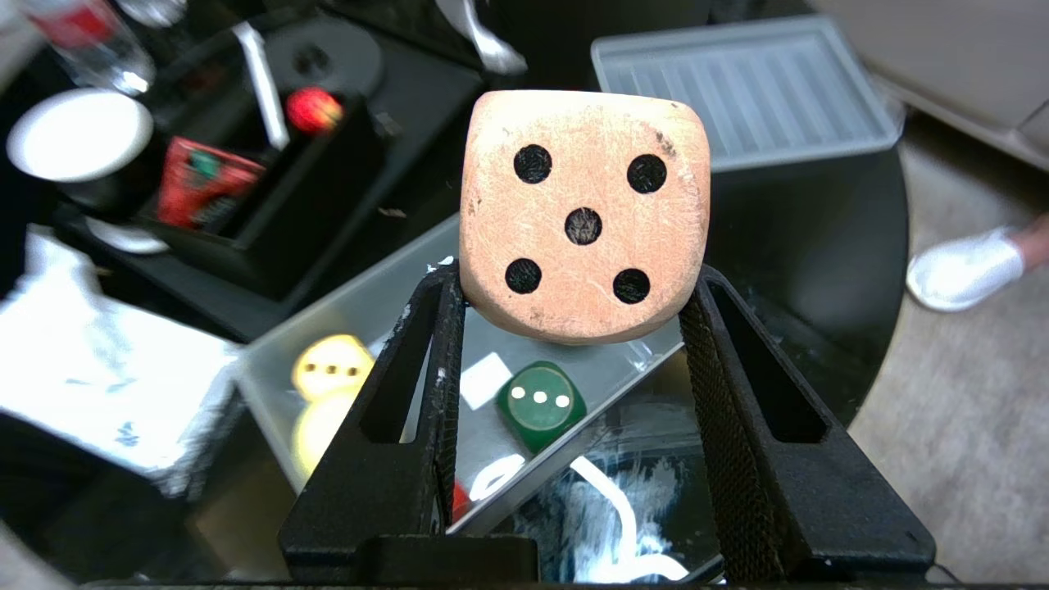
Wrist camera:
the green dice breadth - 5.0 centimeters
the box z-depth - 39.6 centimeters
d(the box, the green dice) - 14.0 centimeters
